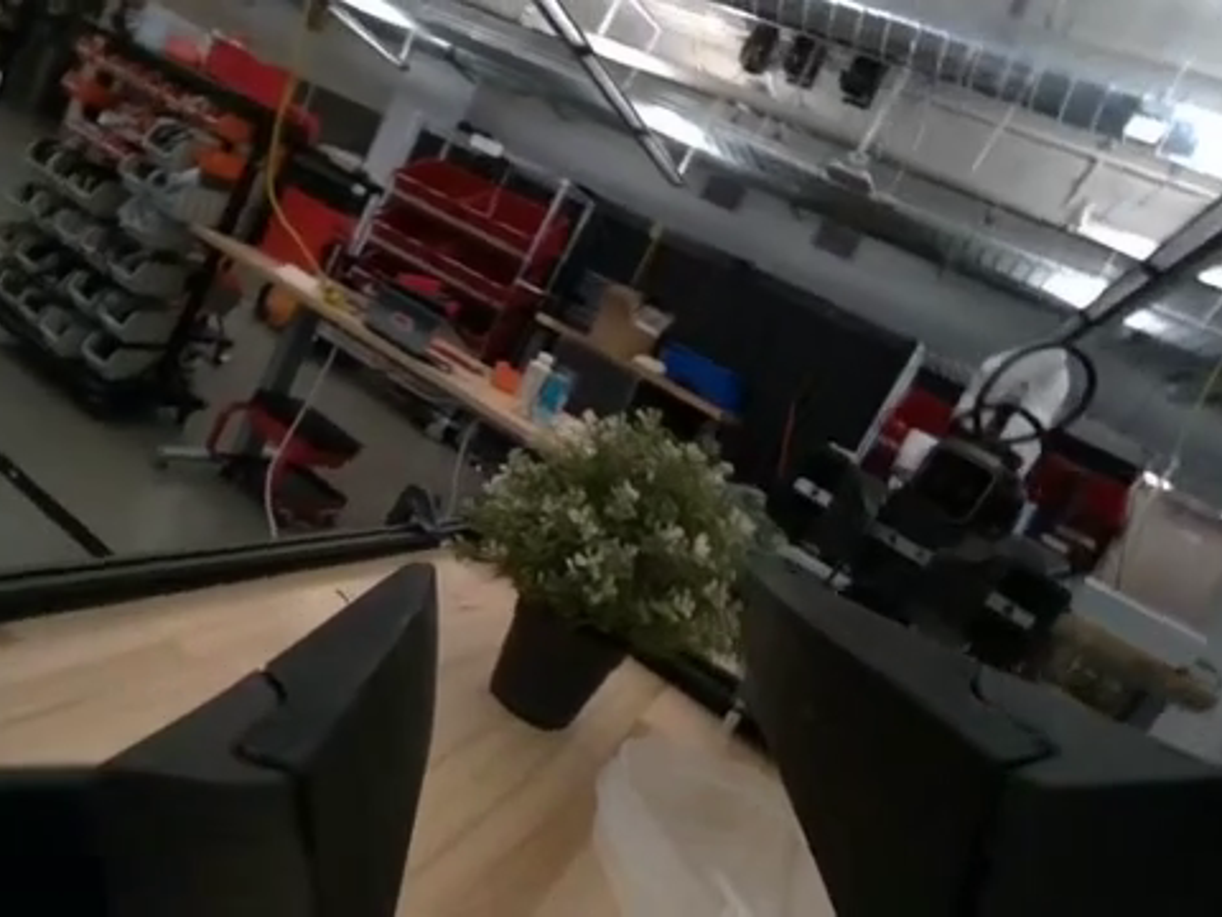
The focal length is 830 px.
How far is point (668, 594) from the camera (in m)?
0.509
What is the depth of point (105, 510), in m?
2.369
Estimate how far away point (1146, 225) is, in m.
3.588
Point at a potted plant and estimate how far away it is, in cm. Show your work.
Position in the image: (607, 541)
Opposite edges: (552, 450), (641, 647)
Apparent size = √((641 − 552)² + (647 − 450)²) = 216 px
True size ≈ 14.1 cm
Depth = focal length × true size ÷ apparent size = 830 × 14.1 ÷ 216 = 54.2 cm
